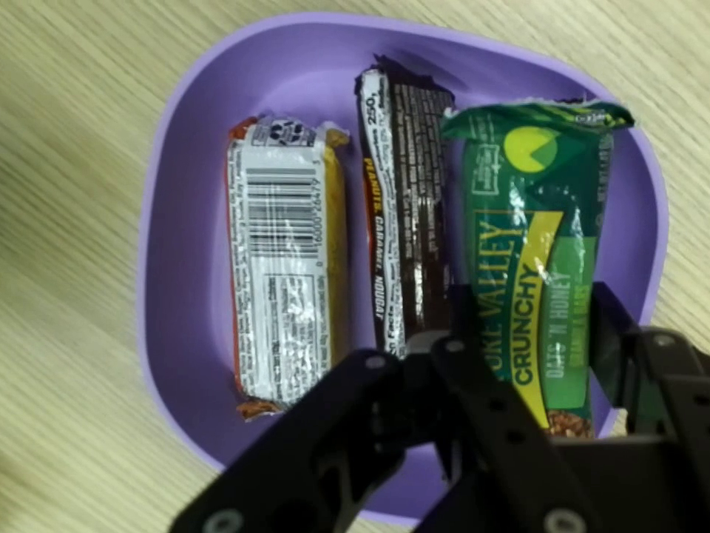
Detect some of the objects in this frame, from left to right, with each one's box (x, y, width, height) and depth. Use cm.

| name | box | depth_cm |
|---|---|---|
| purple plastic bin | [137, 13, 530, 510] | 20.2 |
| brown candy bar | [356, 56, 98, 300] | 17.9 |
| green object | [442, 101, 192, 332] | 14.6 |

